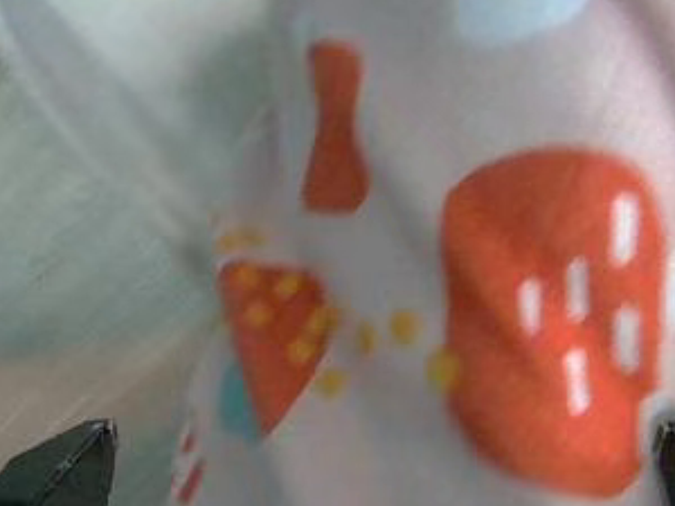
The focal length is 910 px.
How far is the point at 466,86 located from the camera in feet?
0.363

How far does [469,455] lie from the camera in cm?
10.6

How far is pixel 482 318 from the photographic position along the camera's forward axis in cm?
10.6

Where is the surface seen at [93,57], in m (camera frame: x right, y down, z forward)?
(-0.073, -0.058, 0.275)

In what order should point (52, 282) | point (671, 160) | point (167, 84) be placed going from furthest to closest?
point (52, 282) > point (167, 84) > point (671, 160)

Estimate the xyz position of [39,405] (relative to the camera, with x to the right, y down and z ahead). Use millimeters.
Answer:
(-252, 128, 754)

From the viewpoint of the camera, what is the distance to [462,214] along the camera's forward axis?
10.9cm

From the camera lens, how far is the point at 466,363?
0.352 ft

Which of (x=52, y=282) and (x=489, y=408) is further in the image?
(x=52, y=282)

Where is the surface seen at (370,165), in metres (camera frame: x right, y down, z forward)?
(0.004, -0.011, 0.122)

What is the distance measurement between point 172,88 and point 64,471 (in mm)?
187

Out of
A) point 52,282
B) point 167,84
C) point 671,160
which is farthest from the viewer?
point 52,282

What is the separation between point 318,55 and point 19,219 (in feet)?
2.329

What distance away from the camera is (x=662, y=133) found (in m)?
0.103

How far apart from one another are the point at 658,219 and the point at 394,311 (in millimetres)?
33

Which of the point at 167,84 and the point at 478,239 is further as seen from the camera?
the point at 167,84

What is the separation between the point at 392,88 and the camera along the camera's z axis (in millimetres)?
118

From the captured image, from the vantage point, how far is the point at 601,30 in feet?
0.342

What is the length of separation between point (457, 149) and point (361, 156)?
1.7 centimetres

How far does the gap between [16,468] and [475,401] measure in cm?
5.2

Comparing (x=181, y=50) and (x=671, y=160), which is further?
(x=181, y=50)

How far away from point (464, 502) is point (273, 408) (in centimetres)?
3.4

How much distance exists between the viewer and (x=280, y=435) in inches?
5.00
